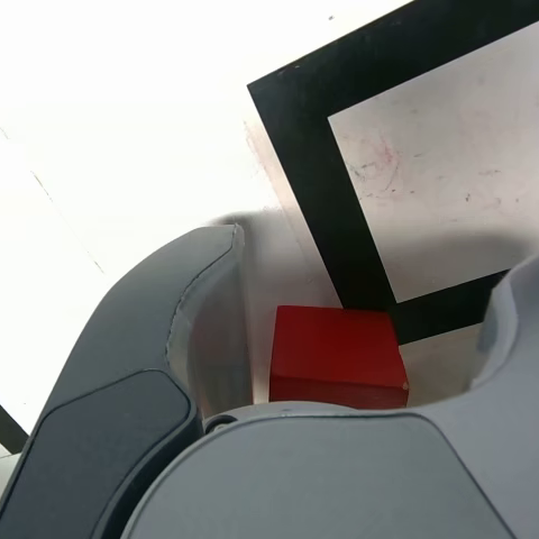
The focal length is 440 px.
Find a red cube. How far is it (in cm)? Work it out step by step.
Location: (338, 357)
Opposite edges: (271, 351), (402, 362)
Apparent size = √((402 - 271)² + (362 - 351)²) = 131 px
Actual size ≈ 4.0 cm
Distance = focal length · actual size / apparent size = 440 · 4.0 / 131 = 13.4 cm
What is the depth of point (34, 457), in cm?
6.6
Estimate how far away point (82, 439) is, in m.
0.07
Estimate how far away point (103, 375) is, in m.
0.08
